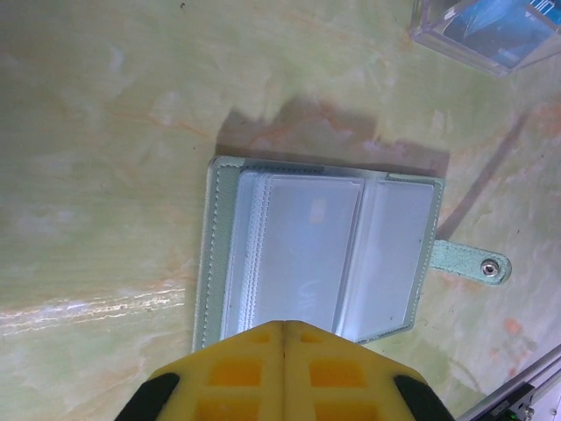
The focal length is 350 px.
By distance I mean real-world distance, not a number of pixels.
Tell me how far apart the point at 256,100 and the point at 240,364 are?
0.099 meters

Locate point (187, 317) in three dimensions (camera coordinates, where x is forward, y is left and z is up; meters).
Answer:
(0.141, 0.038, -0.044)

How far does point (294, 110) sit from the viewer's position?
0.147 meters

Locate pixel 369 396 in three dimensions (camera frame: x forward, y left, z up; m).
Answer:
(0.059, -0.015, -0.032)

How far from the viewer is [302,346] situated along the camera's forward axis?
0.076 m

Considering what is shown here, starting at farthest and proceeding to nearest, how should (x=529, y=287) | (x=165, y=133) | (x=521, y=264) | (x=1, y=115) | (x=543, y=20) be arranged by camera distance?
(x=529, y=287) > (x=521, y=264) > (x=543, y=20) > (x=165, y=133) > (x=1, y=115)

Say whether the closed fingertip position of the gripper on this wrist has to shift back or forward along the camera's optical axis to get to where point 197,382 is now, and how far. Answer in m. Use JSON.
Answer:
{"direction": "back", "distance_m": 0.033}

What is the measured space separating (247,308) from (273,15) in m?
0.117

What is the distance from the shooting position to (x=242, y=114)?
5.28 inches

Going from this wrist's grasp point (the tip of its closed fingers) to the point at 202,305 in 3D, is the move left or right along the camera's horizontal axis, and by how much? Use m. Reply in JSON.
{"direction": "left", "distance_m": 0.032}

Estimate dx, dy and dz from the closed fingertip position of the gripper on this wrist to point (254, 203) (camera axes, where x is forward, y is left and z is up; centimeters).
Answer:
(3.8, 1.1, 3.3)

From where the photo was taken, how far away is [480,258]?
22.3 cm

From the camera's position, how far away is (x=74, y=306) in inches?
4.54

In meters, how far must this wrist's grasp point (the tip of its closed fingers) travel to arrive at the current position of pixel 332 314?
0.086

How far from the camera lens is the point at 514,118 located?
0.867 ft

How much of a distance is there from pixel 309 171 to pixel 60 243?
99 millimetres

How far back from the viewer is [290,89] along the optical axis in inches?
5.65

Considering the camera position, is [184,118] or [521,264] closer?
[184,118]

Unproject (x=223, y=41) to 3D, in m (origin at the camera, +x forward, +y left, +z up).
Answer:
(0.123, 0.021, 0.060)

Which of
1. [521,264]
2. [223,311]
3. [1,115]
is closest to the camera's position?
[1,115]

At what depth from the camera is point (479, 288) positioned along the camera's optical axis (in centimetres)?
30.3

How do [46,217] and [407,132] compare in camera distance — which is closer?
[46,217]

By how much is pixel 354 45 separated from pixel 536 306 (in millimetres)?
425

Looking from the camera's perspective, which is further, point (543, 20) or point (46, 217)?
point (543, 20)

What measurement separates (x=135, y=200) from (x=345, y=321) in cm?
12.9

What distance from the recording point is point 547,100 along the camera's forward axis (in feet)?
0.953
